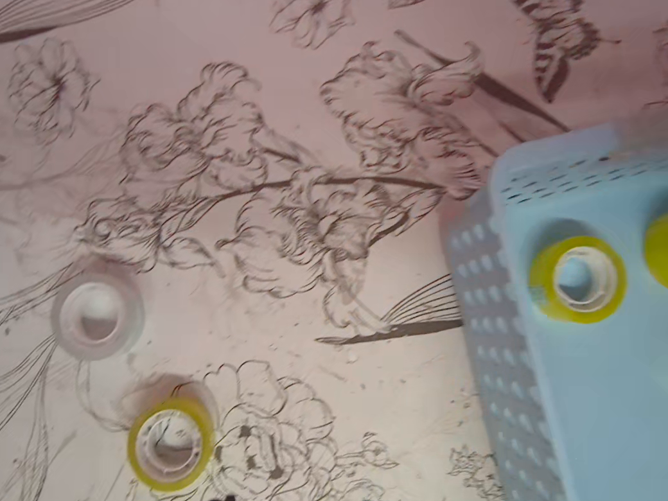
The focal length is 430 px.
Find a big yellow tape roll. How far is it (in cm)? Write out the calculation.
Position in the image: (580, 300)
Edges: (577, 237), (577, 322)
Apparent span = 322 - 237 = 85 px
Real span: about 4.8 cm
Distance from the camera = focal length * real span / apparent span = 430 * 4.8 / 85 = 24.3 cm
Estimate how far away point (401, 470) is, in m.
0.255
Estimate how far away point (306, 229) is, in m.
0.269
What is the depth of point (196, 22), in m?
0.281
